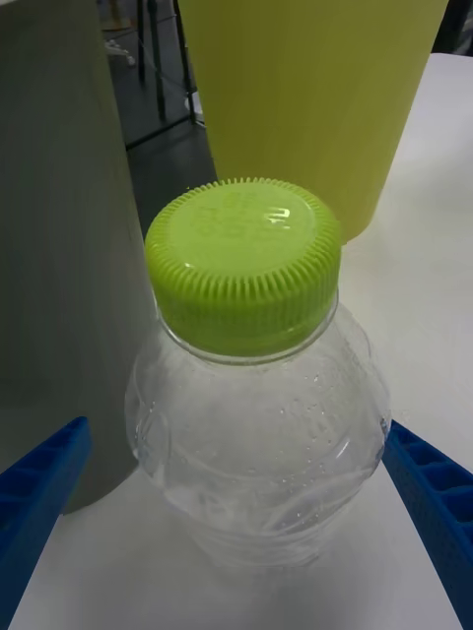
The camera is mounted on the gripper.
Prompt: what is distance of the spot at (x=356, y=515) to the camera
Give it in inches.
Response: Somewhere near 8.6 inches.

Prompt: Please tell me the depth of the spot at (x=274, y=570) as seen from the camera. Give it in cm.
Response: 20.4 centimeters from the camera.

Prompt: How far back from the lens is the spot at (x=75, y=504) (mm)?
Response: I'd estimate 224 millimeters.

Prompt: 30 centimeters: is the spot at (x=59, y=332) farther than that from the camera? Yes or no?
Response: no

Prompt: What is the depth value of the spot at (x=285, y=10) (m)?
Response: It's roughly 0.214 meters from the lens.

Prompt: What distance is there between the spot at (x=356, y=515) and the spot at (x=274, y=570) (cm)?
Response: Just about 5.5 centimeters.

